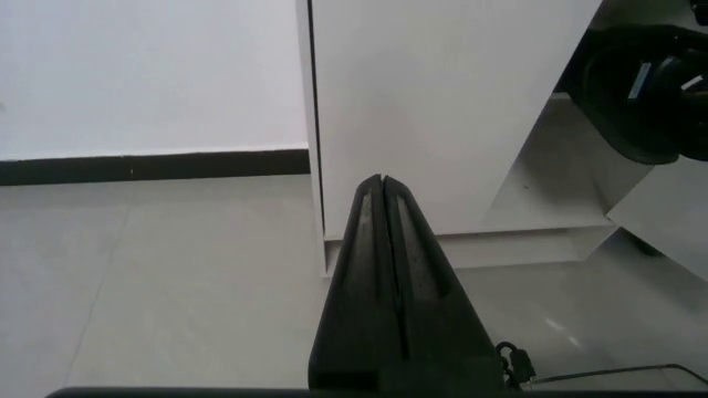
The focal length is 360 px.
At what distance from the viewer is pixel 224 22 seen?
19.87 inches

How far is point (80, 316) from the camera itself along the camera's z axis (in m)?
0.557

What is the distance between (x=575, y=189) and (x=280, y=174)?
515 mm

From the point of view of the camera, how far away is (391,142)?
371 mm

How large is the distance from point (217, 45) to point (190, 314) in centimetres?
40.9

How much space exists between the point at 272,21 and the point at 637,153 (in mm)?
460

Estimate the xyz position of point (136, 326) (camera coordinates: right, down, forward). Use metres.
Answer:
(-0.328, 0.191, 0.551)

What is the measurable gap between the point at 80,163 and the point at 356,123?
1.912 ft

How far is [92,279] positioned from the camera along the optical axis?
1.938 ft

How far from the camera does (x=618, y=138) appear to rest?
31.0 cm

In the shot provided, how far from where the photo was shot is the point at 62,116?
1.946ft

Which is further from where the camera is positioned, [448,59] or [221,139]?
[221,139]

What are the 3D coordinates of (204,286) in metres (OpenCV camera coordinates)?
(-0.240, 0.139, 0.591)

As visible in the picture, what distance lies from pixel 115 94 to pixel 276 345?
0.467 metres

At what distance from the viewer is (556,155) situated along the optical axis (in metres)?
0.601

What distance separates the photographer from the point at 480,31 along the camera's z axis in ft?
0.947

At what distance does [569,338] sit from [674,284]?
0.245 m

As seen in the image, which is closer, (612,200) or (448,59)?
(448,59)

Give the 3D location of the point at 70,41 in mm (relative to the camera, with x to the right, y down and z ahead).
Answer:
(-395, -225, 508)

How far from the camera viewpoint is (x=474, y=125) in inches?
14.33

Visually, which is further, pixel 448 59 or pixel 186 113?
pixel 186 113
